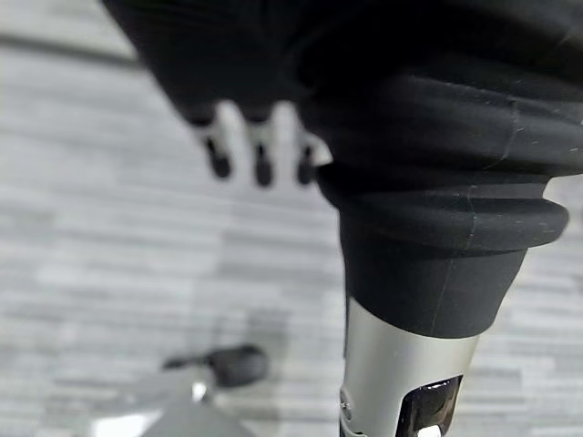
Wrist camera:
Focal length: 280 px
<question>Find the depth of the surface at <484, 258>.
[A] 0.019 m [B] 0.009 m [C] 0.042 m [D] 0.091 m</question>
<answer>D</answer>
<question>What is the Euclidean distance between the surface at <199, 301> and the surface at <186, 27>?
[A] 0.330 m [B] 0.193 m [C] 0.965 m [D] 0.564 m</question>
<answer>D</answer>
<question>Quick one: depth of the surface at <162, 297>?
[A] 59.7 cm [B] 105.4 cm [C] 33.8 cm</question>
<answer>A</answer>
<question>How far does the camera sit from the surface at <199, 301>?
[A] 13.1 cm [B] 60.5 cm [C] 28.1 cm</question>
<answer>B</answer>
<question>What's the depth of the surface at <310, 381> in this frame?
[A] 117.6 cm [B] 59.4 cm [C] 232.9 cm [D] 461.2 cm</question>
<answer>B</answer>
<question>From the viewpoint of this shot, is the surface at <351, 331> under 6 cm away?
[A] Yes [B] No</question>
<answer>B</answer>
